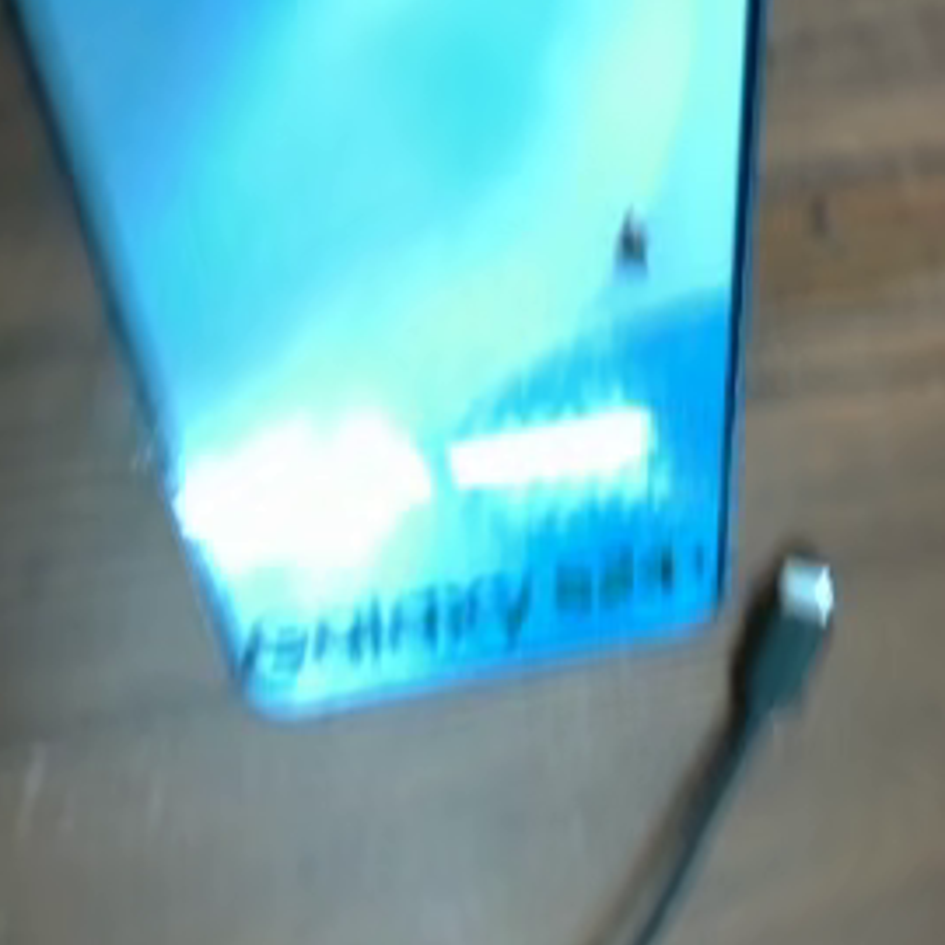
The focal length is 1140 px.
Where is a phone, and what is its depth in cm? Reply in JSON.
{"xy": [407, 145], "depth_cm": 11.9}
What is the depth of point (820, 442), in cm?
17.1
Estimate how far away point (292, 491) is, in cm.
14.4
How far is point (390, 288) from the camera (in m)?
0.13
